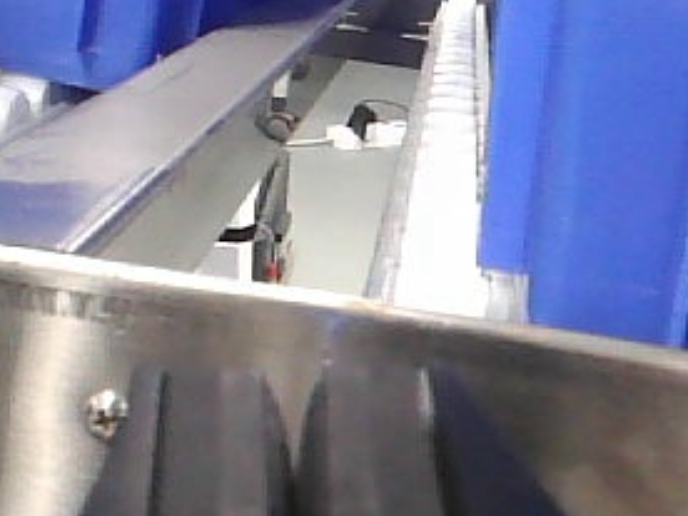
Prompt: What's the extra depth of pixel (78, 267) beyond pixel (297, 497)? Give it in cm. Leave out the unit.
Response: 11.6

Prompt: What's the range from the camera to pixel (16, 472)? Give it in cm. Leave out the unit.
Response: 21.6

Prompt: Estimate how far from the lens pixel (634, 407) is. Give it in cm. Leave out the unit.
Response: 20.1

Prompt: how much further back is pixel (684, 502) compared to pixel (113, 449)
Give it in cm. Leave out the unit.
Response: 10.5

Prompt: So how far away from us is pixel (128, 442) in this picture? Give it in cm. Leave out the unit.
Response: 9.9

